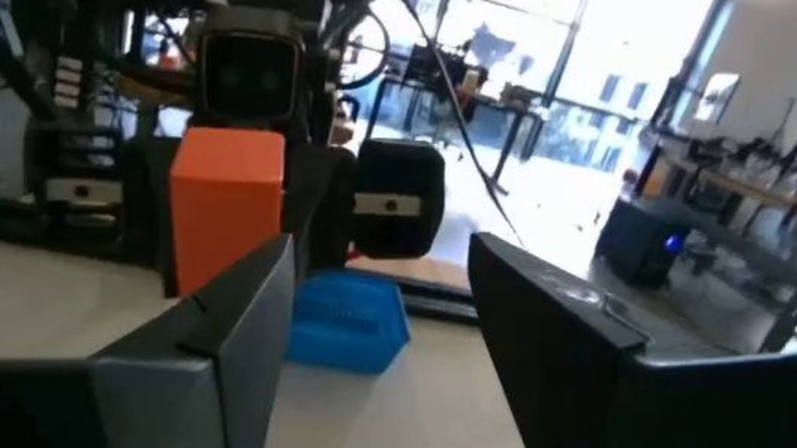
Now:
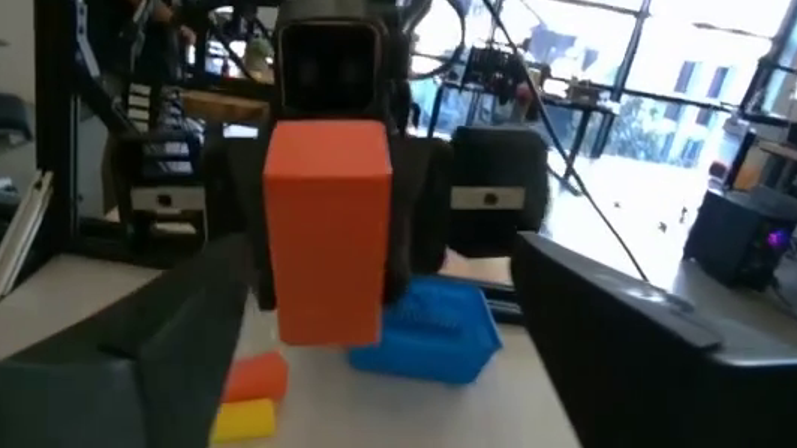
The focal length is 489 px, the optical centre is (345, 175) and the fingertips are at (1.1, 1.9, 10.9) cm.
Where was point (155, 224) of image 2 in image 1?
[71, 214]
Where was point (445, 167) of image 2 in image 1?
[349, 174]
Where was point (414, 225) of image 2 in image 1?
[314, 227]
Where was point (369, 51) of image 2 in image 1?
[289, 64]
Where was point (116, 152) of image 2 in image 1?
[33, 141]
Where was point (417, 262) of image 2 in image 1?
[319, 261]
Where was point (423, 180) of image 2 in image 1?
[326, 186]
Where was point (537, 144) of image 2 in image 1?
[436, 158]
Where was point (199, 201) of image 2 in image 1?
[117, 195]
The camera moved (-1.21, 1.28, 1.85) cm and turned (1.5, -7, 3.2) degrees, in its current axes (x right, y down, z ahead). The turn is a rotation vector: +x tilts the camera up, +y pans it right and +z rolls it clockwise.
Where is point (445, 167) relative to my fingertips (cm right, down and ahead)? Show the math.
Same point in image 1: (349, 174)
Lens distortion: small
Without the rotation = (349, 174) rotated by (-1.5, 7, -3.2) degrees = (409, 185)
Shift in x = 409 - 445 = -36 px
Pixels from centre = 409 - 345 = 64 px
Depth = (focal length * move right - pixels from centre * move ahead) / shift = (489 * (-1.21) - 64 * 1.85) / (-36) = (-591.69 - 118.4) / (-36) = -710.09 / (-36) = 19.7 cm
Right of the camera = (x - centre x) * depth / focal length = (445 - 345) * 19.7 / 489 = 4.0 cm
Down from the camera = (y - centre y) * depth / focal length = (167 - 175) * 19.7 / 489 = -0.3 cm
Offset = (right, down, depth) - fingertips = (4.0, -0.3, 19.7) - (1.1, 1.9, 10.9) = (2.9, -2.2, 8.8) cm
Between the fingers? no
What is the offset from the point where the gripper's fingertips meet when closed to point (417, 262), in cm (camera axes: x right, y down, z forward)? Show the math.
Same point in image 1: (319, 261)
Lens distortion: small
Without the rotation = (319, 261) rotated by (-1.5, 7, -3.2) degrees = (384, 274)
Shift in x = 384 - 417 = -33 px
Pixels from centre = 384 - 345 = 39 px
Depth = (focal length * move right - pixels from centre * move ahead) / shift = (489 * (-1.21) - 39 * 1.85) / (-33) = (-591.69 - 72.15) / (-33) = -663.84 / (-33) = 20.1 cm
Right of the camera = (x - centre x) * depth / focal length = (417 - 345) * 20.1 / 489 = 3.0 cm
Down from the camera = (y - centre y) * depth / focal length = (262 - 175) * 20.1 / 489 = 3.6 cm
Offset = (right, down, depth) - fingertips = (3.0, 3.6, 20.1) - (1.1, 1.9, 10.9) = (1.9, 1.7, 9.2) cm
Between the fingers? no
